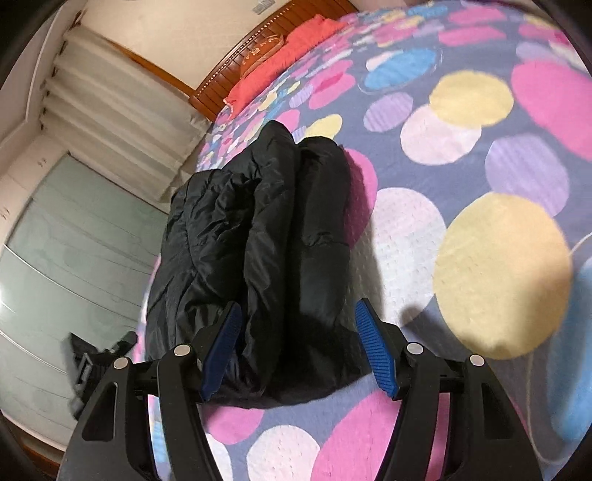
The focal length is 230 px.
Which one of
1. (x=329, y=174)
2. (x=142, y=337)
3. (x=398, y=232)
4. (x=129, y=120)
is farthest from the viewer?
(x=129, y=120)

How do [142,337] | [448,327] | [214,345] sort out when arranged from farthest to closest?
1. [142,337]
2. [448,327]
3. [214,345]

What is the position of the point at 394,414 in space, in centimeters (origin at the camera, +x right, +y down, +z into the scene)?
(5.9, 10.3, 10.5)

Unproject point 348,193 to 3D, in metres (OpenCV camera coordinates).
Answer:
(0.047, -0.052, 0.210)

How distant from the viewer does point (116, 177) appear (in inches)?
73.86

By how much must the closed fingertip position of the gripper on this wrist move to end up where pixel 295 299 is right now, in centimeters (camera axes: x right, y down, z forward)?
(-0.3, -0.4, 1.3)

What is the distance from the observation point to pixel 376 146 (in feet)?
0.758

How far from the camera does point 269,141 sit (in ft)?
0.705

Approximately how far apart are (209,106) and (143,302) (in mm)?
1911

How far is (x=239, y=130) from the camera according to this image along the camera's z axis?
0.851 m

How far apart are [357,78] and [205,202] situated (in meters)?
0.371

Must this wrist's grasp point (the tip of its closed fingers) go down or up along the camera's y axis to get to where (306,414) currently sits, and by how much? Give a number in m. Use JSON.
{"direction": "down", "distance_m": 0.094}

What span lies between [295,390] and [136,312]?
7.500 feet

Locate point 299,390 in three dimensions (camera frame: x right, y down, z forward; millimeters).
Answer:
(0, 100, 138)

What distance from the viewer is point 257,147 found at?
233 millimetres

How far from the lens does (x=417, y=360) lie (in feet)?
0.218

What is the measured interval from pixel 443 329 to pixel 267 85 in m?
1.382

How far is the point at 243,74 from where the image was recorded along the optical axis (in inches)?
42.72

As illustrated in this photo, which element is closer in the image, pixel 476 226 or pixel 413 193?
pixel 476 226

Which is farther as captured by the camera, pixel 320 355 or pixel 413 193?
pixel 413 193

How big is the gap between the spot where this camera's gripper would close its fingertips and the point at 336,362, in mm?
43

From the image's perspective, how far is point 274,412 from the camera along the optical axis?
16.4 centimetres

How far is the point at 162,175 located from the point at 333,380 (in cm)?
248.3

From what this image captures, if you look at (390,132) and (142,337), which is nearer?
(390,132)

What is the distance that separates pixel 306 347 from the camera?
132mm

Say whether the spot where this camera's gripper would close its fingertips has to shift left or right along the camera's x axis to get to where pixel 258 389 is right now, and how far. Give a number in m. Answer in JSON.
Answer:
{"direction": "left", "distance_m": 0.026}
